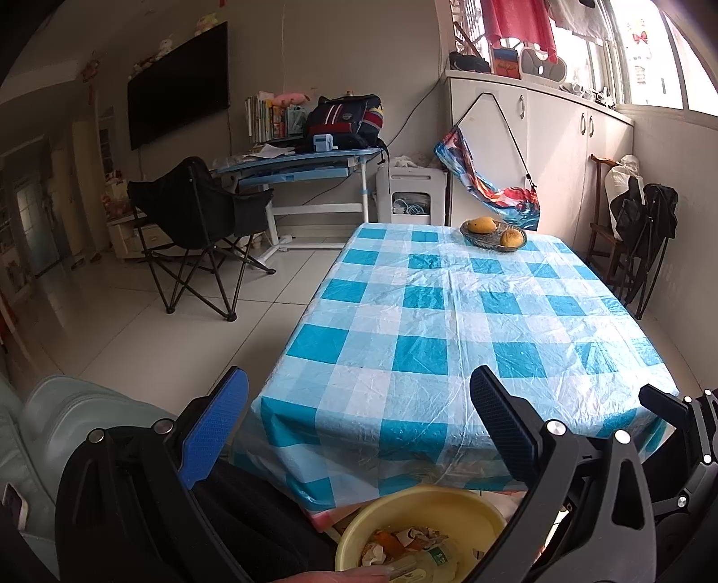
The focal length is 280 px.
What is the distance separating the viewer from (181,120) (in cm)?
143.3

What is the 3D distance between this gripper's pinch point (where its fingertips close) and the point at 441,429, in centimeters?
12.1

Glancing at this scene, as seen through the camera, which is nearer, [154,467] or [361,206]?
[154,467]

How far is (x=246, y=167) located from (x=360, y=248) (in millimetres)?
1046

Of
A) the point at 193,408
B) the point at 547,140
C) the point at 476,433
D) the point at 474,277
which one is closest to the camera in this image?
the point at 193,408

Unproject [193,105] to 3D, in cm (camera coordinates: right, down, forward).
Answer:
(-115.0, -130.7, 135.7)

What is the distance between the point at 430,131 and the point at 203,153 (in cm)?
156.2

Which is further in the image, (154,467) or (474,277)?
(474,277)

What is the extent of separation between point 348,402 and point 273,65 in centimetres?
186.8

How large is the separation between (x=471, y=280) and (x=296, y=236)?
1.549m

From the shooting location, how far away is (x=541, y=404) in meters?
0.195

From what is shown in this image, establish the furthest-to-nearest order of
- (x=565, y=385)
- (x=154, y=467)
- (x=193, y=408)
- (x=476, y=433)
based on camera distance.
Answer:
(x=565, y=385)
(x=476, y=433)
(x=193, y=408)
(x=154, y=467)

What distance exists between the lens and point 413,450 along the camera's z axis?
0.660ft

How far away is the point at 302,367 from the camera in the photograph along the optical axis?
0.264 m

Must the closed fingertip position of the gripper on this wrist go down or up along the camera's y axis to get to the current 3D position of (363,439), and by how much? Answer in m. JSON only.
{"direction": "down", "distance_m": 0.090}

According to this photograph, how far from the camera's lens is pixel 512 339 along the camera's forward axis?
0.278 metres

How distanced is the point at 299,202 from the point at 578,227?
170.2 centimetres

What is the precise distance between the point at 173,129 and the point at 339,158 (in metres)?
1.598

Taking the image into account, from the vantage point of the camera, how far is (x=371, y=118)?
1054 millimetres

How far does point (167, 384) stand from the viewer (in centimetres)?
77.0

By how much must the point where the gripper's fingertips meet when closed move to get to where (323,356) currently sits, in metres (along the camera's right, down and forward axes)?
(-0.034, 0.032, 0.147)

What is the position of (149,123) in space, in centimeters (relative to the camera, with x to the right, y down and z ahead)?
(-168.6, -136.1, 144.6)

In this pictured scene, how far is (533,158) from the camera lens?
3.511ft

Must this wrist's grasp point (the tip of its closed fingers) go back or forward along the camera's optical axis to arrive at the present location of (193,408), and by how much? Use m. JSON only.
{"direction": "back", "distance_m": 0.058}

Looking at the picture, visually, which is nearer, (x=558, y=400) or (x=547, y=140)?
(x=558, y=400)

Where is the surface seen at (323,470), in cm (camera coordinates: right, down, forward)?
(-3.5, 18.9, 24.6)

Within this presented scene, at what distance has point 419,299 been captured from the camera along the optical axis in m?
0.361
